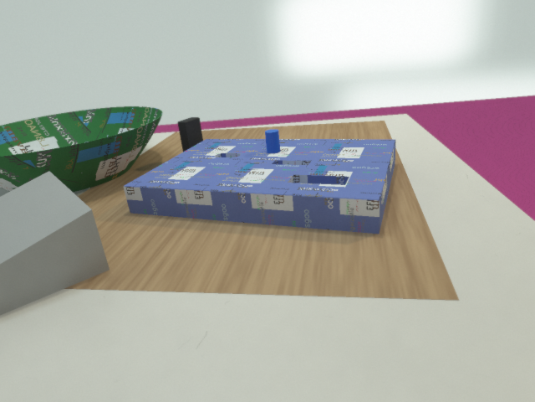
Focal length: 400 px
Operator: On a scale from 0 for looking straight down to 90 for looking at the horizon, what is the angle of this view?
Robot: 67°
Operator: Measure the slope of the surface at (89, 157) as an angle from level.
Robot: 52°
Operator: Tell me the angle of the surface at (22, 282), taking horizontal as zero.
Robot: 90°
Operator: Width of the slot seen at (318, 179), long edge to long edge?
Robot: 2 cm
